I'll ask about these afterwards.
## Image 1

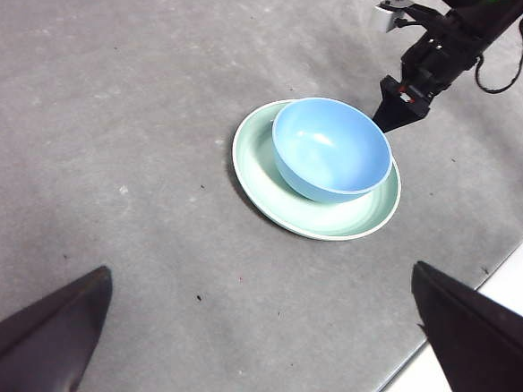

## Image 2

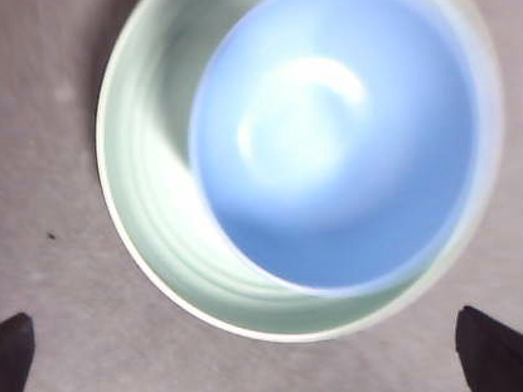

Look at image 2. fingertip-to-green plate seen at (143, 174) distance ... 169 mm.
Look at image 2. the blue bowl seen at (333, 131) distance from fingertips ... 194 mm.
